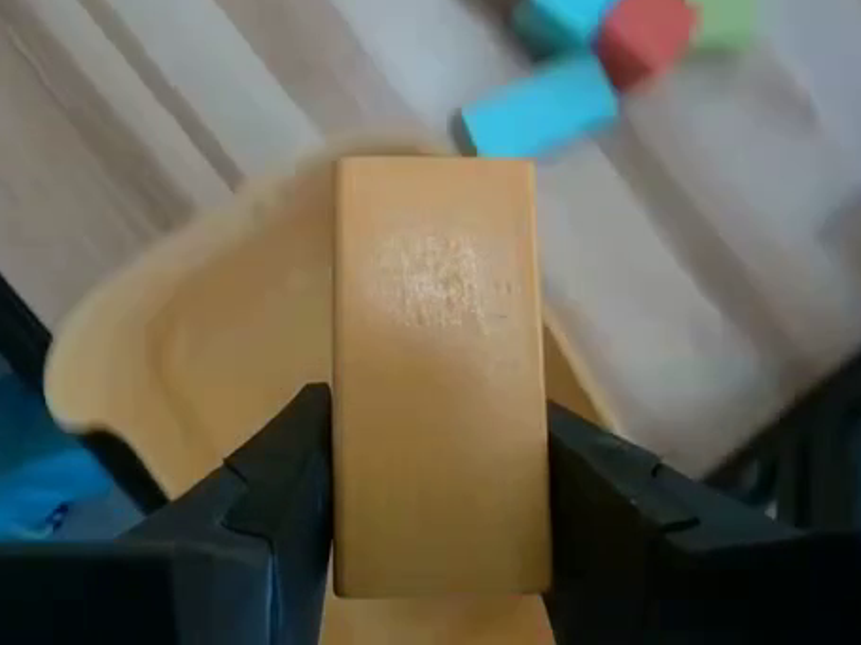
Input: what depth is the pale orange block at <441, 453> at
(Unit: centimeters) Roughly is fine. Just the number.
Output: 9
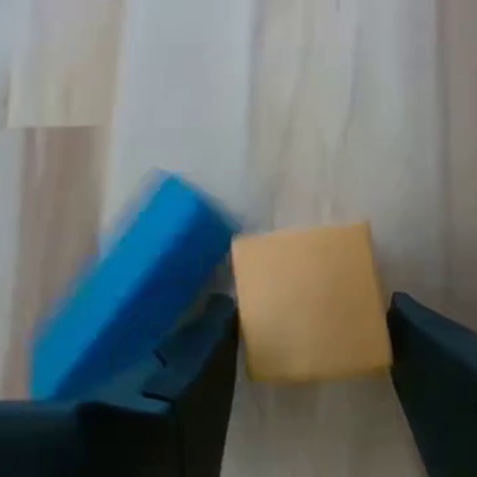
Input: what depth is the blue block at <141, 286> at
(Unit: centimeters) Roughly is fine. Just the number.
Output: 10
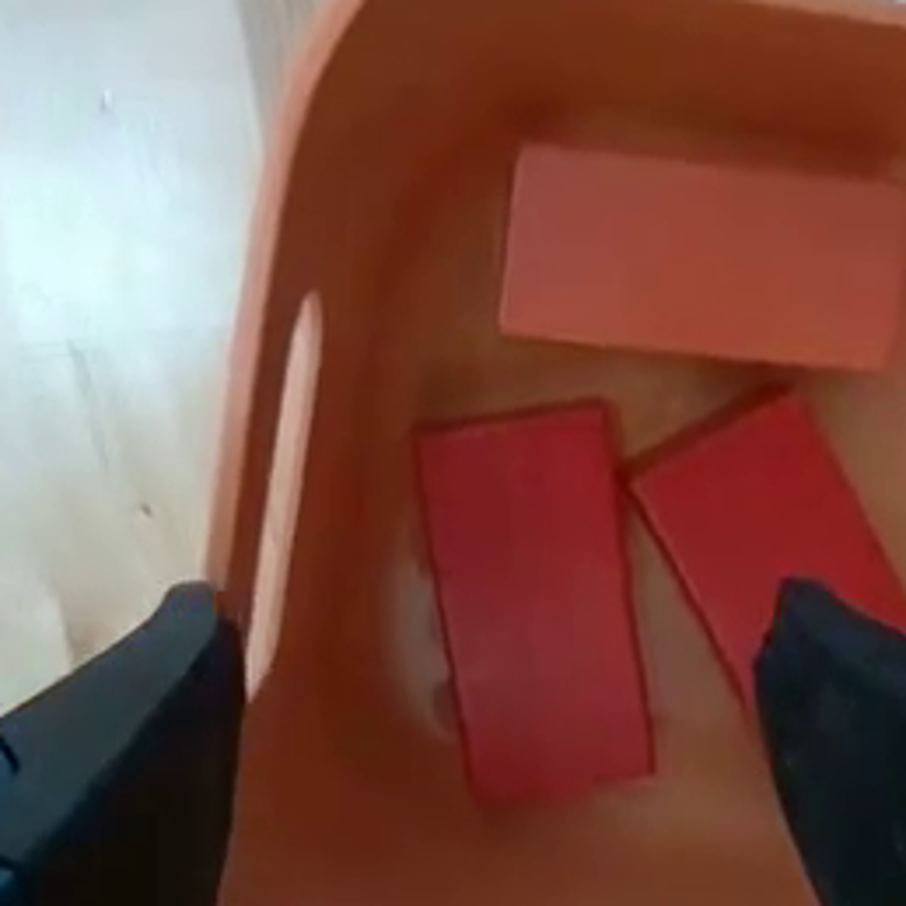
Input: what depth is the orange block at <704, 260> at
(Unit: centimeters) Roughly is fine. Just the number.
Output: 18
